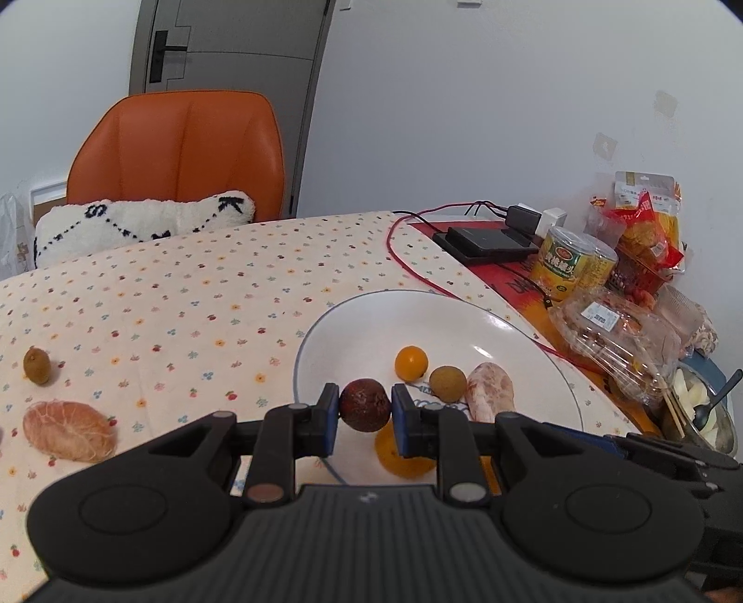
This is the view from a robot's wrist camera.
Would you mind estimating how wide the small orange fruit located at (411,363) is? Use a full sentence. The physical width of the small orange fruit located at (411,363) comes out to 2.4 cm.
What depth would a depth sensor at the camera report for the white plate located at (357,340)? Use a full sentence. The depth at the white plate located at (357,340) is 25.6 cm.
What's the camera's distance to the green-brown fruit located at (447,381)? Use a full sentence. The distance between the lens and the green-brown fruit located at (447,381) is 23.6 cm.
